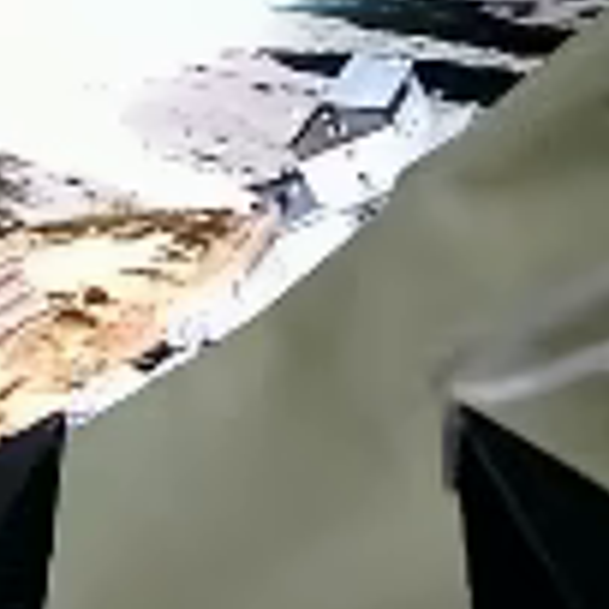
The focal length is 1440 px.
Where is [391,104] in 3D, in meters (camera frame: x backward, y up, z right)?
(-0.434, 0.060, 0.026)

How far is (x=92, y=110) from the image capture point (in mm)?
408

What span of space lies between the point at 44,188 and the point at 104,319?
41mm

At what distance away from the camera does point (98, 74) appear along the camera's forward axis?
41.0 cm

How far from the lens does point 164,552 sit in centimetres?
39.6

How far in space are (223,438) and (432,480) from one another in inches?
2.42

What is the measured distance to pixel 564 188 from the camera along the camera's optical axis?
442 millimetres

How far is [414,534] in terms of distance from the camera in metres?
0.414

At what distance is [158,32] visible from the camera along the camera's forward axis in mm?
418

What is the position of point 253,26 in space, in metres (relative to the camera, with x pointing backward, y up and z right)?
(-0.426, 0.083, -0.015)

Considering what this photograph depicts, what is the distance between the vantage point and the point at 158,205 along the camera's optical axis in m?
0.408

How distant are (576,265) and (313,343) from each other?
0.086 meters

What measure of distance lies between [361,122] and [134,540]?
0.459 feet

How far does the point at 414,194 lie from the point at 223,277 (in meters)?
0.065

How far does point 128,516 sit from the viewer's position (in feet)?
1.296

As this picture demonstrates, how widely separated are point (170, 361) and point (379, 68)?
111mm

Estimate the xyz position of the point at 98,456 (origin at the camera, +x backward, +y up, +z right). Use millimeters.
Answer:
(-395, -42, -57)

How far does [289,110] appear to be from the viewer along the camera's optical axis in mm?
424
